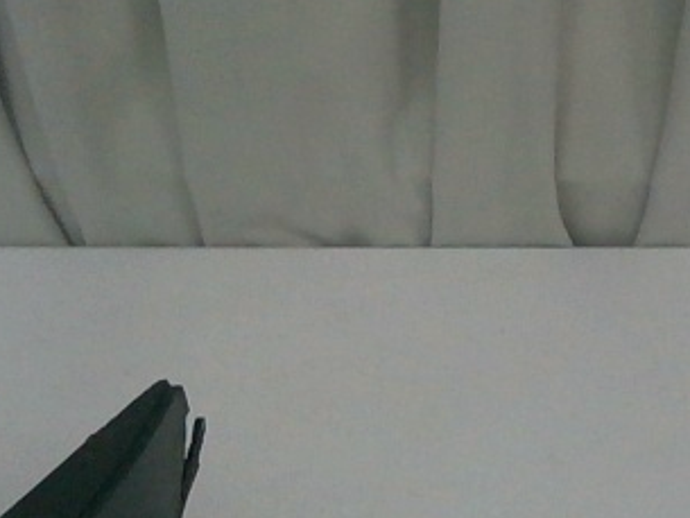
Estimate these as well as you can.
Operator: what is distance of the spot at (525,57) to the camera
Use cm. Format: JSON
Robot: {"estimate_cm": 45.2}
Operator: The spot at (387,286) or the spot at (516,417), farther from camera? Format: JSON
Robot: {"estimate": "spot at (387,286)"}
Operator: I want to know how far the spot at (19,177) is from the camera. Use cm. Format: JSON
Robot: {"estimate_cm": 55.6}
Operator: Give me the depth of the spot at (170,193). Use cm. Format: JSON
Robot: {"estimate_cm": 55.8}
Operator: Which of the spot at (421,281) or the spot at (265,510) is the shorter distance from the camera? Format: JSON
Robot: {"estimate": "spot at (265,510)"}
